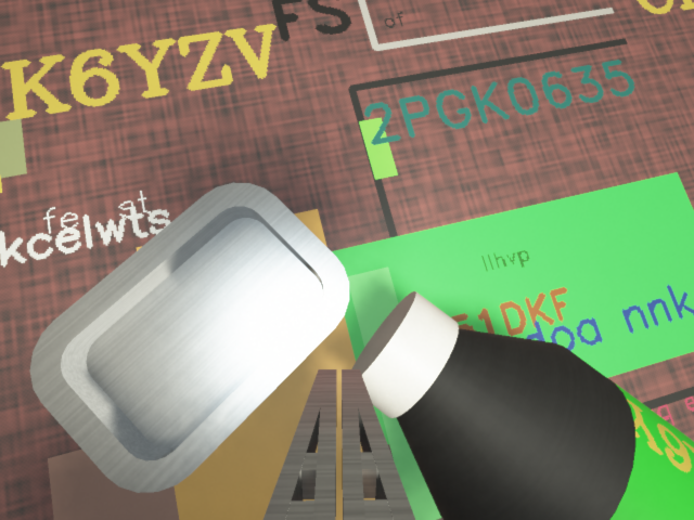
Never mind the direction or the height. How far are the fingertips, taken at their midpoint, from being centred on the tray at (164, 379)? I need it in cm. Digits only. 3.9
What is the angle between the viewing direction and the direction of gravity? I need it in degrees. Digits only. 12
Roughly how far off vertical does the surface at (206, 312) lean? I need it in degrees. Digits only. 90
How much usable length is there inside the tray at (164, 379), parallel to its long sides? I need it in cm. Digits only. 6.6
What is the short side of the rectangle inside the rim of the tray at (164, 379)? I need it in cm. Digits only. 4.0
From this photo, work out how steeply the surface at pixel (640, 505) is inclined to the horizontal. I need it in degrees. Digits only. 2
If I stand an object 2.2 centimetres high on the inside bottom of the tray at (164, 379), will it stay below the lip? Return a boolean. False
